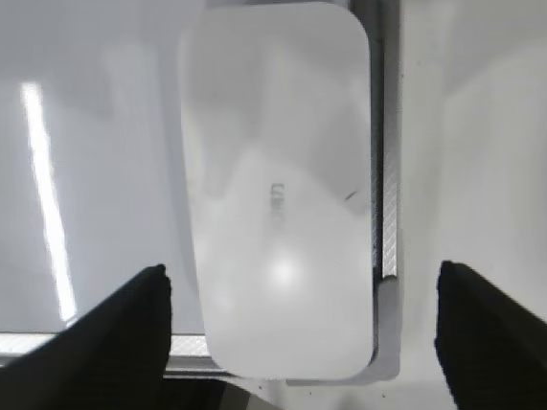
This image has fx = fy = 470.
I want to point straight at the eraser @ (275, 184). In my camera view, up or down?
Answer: up
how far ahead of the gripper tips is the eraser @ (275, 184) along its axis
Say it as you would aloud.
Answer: four centimetres
